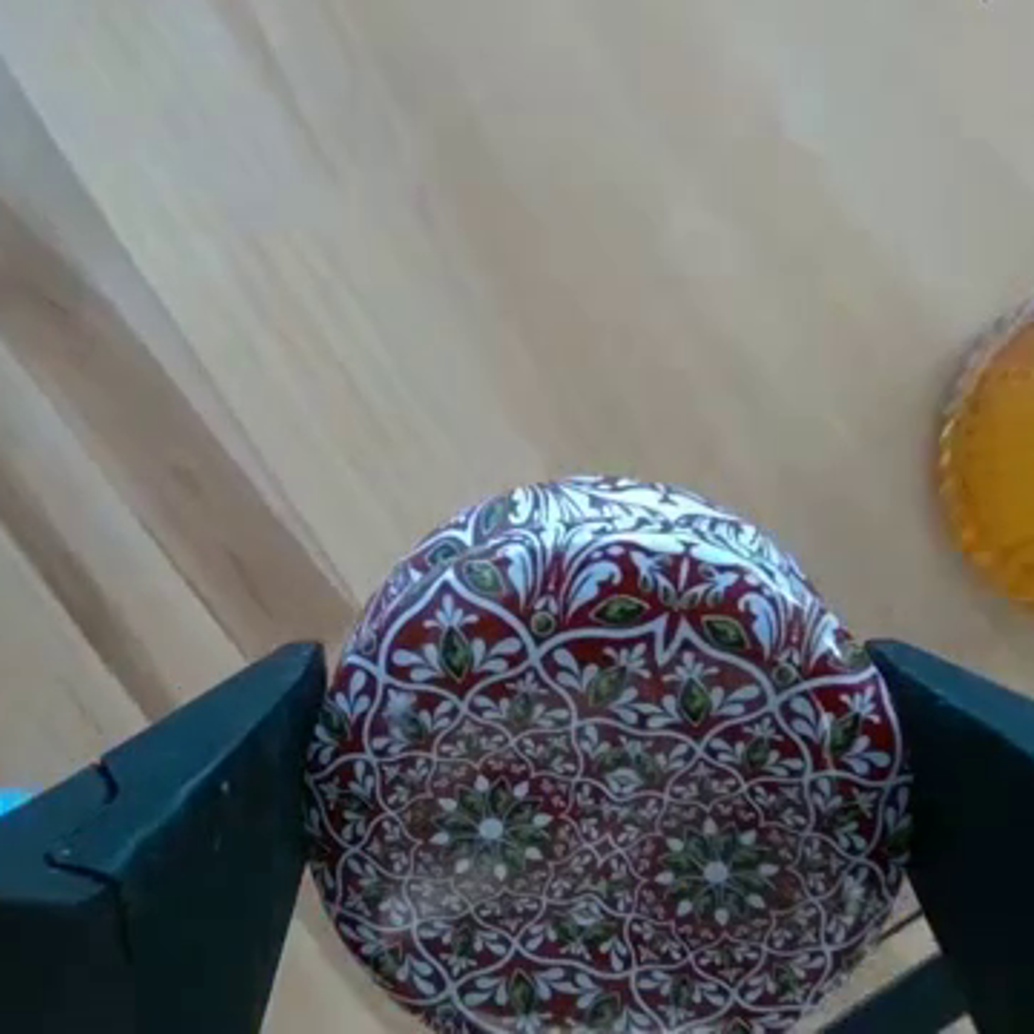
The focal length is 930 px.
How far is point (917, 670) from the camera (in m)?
0.096
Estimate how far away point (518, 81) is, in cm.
19.9
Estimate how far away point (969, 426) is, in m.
0.182
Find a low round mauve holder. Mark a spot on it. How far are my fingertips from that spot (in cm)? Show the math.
Where the fingertips would meet: pixel (609, 678), depth ≈ 10.9 cm
Low round mauve holder: pixel (607, 776), depth ≈ 8.3 cm
Forward = object depth − fingertip depth = 8.3 − 10.9 = -2.6 cm
Right of the fingertips ≈ -0.3 cm
Down from the fingertips ≈ 0.5 cm
Total distance = √(forward² + right² + down²) = √((-2.6)² + (-0.3)² + 0.5²) = 2.7 cm
